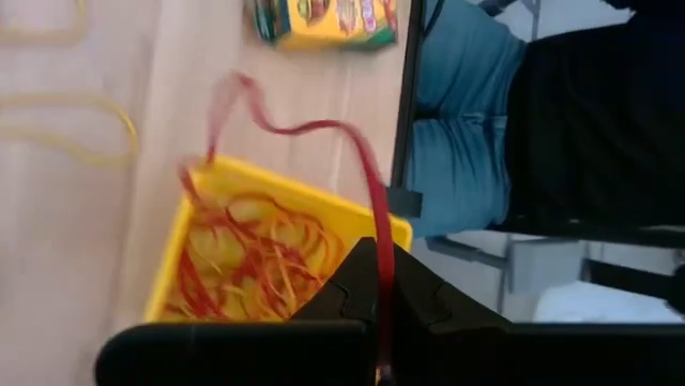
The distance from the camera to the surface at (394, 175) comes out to 312 mm.
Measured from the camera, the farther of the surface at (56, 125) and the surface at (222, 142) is the surface at (222, 142).
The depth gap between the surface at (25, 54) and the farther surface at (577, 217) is 421 mm.
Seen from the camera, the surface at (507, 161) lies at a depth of 621 mm.
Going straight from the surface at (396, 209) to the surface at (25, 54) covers 255 mm.
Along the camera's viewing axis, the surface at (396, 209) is 306 mm out.
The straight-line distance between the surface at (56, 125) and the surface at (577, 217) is 681 mm.
